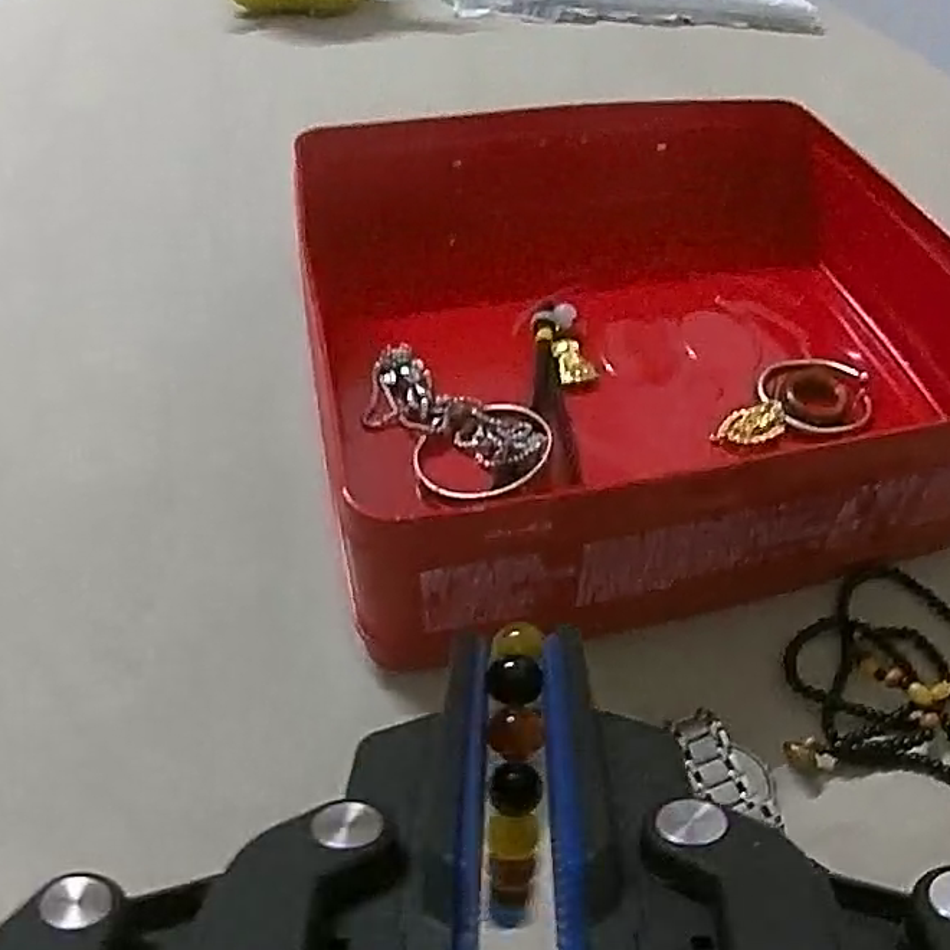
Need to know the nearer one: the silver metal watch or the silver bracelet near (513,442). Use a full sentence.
In the comparison between the silver metal watch and the silver bracelet near (513,442), the closer to the camera is the silver metal watch.
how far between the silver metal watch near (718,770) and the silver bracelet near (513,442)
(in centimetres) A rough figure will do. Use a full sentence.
A string stretched from the silver metal watch near (718,770) to the silver bracelet near (513,442) would measure 14 cm.
